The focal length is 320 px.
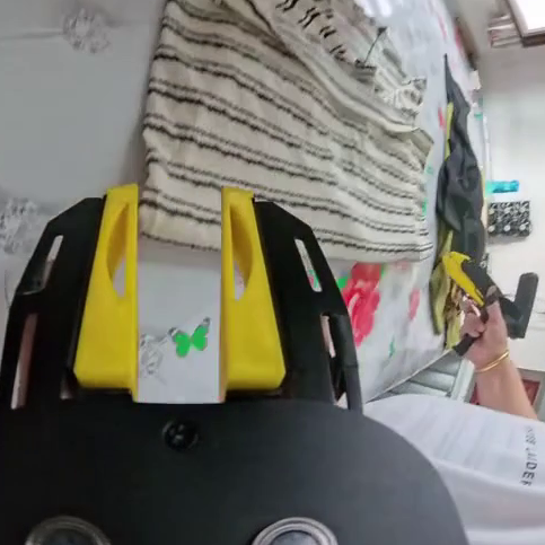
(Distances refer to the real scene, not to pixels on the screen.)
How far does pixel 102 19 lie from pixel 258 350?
200 millimetres

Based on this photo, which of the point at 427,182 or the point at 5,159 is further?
the point at 427,182

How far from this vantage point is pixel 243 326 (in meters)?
0.078

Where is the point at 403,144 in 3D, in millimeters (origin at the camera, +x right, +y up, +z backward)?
(204, 175, -439)

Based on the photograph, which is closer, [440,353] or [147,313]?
[147,313]

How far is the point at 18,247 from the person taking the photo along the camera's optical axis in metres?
0.127

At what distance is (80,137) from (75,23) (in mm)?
73

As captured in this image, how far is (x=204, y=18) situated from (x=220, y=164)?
116 mm

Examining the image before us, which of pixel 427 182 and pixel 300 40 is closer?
pixel 300 40

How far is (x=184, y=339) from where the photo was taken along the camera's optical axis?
217 mm

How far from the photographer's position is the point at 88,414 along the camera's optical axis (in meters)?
0.051

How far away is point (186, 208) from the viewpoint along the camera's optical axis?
0.192 metres

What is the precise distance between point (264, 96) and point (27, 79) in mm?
176

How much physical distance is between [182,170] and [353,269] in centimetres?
26.3

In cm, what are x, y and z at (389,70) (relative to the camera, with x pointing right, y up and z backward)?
(21.4, 31.2, -44.8)

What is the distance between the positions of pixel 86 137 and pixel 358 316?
14.64 inches

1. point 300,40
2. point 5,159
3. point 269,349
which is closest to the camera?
point 269,349

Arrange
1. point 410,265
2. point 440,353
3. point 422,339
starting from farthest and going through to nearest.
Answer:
point 440,353 > point 422,339 > point 410,265

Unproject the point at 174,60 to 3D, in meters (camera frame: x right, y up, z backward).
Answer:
(-0.060, 0.139, -0.170)

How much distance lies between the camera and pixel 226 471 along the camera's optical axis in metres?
0.051

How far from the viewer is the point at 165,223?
183 millimetres

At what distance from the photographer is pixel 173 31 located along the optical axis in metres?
0.166

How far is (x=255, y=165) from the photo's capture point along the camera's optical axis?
0.769 feet
